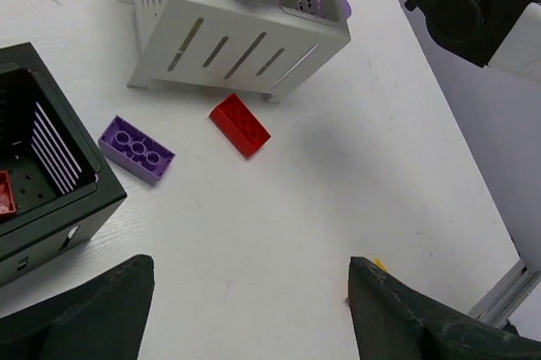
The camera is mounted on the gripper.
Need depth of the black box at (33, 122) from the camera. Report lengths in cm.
27.2

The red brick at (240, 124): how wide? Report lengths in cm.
3.9

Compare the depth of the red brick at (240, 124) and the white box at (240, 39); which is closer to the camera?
white box

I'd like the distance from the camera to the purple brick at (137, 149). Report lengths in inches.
15.1

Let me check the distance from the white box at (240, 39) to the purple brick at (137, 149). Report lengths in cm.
14.0

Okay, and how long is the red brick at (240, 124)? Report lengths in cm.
6.4

